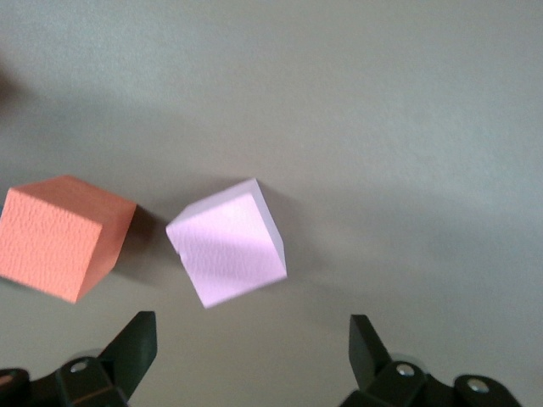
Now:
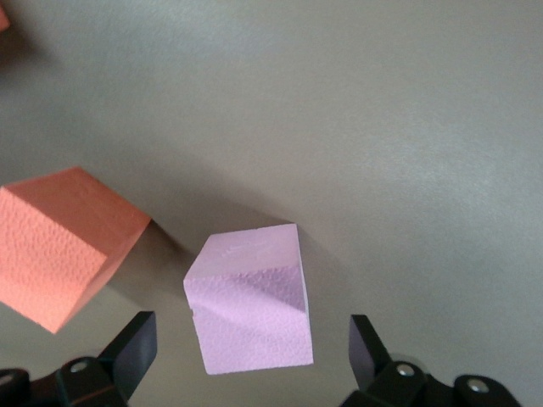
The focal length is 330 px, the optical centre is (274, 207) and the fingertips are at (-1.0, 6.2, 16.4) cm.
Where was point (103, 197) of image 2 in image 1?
[93, 192]
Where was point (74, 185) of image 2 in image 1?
[67, 185]
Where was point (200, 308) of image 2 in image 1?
[184, 246]
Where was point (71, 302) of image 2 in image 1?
[82, 271]
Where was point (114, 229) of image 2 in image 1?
[105, 210]
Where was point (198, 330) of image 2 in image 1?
[188, 270]
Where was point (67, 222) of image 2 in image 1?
[66, 205]
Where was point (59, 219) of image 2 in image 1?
[59, 204]
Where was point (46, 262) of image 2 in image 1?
[56, 242]
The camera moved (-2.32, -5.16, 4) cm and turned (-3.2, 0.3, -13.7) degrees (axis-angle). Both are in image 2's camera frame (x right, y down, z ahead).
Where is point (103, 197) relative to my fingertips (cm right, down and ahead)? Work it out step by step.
Match in image 1: (93, 192)
Lens distortion: small
Corrected for the turn = (93, 192) rotated by (3.2, -0.3, 13.7) degrees = (100, 130)
Disparity in y = 130 - 197 = -67 px
Pixels from centre = 130 - 207 = -77 px
Depth = (focal length * move down - pixels from centre * move ahead) / disparity = (330 * (-5.16) - (-77) * 4) / (-67) = (-1702.8 - (-308)) / (-67) = -1394.8 / (-67) = 20.8 cm
Right of the camera = (x - centre x) * depth / focal length = (103 - 274) * 20.8 / 330 = -10.8 cm
Down from the camera = (y - centre y) * depth / focal length = (197 - 207) * 20.8 / 330 = -0.6 cm
Offset = (right, down, depth) - fingertips = (-10.8, -0.6, 20.8) - (-1.0, 6.2, 16.4) = (-9.8, -6.8, 4.4) cm
Would closing now pinch that exact spot? no
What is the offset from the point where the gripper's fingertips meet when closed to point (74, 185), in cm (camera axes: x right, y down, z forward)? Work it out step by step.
Match in image 1: (67, 185)
Lens distortion: small
Corrected for the turn = (67, 185) rotated by (3.2, -0.3, 13.7) degrees = (76, 117)
Disparity in y = 117 - 185 = -68 px
Pixels from centre = 117 - 207 = -90 px
Depth = (focal length * move down - pixels from centre * move ahead) / disparity = (330 * (-5.16) - (-90) * 4) / (-68) = (-1702.8 - (-360)) / (-68) = -1342.8 / (-68) = 19.7 cm
Right of the camera: about -12.1 cm
Down from the camera: about -1.3 cm
Offset = (right, down, depth) - fingertips = (-12.1, -1.3, 19.7) - (-1.0, 6.2, 16.4) = (-11.1, -7.5, 3.3) cm
Would closing now pinch that exact spot? no
